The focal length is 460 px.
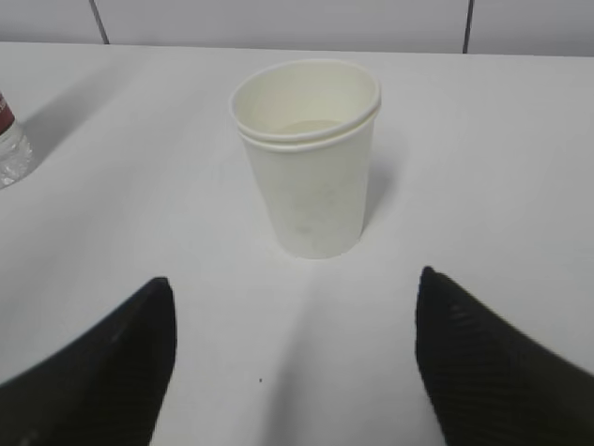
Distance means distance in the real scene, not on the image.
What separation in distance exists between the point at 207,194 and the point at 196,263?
0.062 metres

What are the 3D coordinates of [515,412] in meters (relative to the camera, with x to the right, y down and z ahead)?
(0.035, 0.030, 0.075)

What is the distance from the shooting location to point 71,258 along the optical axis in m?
0.281

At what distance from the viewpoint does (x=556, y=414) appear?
0.066 meters

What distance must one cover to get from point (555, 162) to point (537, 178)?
0.021 meters

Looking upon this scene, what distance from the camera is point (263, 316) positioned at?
231 millimetres

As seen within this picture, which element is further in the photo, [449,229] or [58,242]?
[58,242]

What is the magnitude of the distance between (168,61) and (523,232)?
39.0 centimetres

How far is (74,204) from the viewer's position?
321 millimetres

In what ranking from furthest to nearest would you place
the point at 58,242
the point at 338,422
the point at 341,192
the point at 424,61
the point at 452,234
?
1. the point at 424,61
2. the point at 58,242
3. the point at 452,234
4. the point at 341,192
5. the point at 338,422

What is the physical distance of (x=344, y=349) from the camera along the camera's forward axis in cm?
21.2

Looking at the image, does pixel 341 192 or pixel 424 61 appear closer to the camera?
pixel 341 192

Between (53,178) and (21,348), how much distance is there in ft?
0.504

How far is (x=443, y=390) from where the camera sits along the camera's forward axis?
10.0 centimetres

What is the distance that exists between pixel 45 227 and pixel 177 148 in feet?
0.352

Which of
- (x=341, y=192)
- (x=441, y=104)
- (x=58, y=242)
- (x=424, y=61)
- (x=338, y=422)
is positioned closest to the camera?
(x=338, y=422)

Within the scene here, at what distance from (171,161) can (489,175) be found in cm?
22.3

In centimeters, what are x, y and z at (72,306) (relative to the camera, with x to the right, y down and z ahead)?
(-12.1, 4.5, 25.3)

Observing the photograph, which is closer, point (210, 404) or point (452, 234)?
point (210, 404)

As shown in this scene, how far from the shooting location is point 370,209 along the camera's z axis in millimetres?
278

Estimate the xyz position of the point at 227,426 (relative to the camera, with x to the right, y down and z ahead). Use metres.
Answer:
(-0.028, 0.083, 0.194)

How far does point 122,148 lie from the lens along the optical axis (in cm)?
36.8

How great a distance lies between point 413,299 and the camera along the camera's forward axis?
0.226 meters
